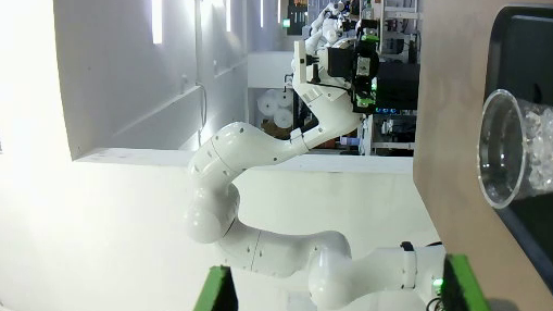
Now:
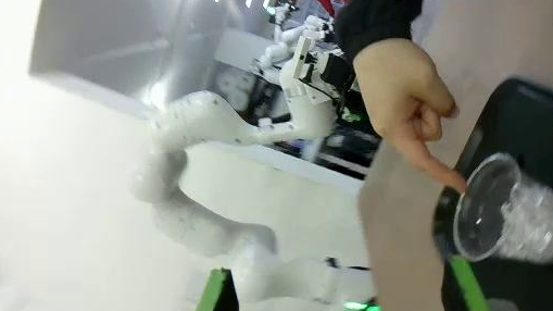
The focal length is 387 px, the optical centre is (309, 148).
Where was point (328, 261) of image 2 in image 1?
[402, 246]
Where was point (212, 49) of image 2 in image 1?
[243, 78]
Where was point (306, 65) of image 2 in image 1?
[310, 67]
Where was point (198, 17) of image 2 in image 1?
[218, 53]
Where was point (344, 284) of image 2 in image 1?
[424, 264]
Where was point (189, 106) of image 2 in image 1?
[218, 141]
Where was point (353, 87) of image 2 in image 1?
[359, 72]
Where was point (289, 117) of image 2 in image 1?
[317, 121]
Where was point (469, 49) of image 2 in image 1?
out of view
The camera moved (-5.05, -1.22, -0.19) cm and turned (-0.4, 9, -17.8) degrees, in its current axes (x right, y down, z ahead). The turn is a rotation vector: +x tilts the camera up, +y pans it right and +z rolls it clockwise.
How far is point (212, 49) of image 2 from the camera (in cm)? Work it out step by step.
Match in image 1: (243, 78)
Lens distortion: small
Corrected for the turn = (243, 78) rotated by (0.4, -9, 17.8) degrees = (205, 46)
Parallax in x = 205 − 212 = -7 px, too small to triangulate
Estimated depth ≈ 609.3 cm
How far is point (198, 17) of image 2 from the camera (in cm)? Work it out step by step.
Match in image 1: (218, 53)
Lens distortion: too large to triangulate
Estimated depth ≈ 468.5 cm
